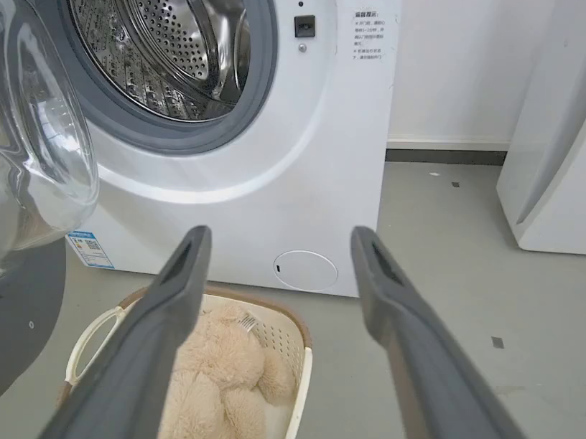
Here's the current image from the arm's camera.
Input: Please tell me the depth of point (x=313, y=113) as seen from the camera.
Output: approximately 446mm
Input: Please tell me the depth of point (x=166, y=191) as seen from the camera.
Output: approximately 578mm
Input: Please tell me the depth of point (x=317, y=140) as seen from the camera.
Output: approximately 452mm
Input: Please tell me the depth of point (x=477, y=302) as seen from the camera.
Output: approximately 670mm
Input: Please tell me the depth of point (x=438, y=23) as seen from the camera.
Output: approximately 784mm
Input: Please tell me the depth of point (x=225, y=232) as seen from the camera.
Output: approximately 600mm
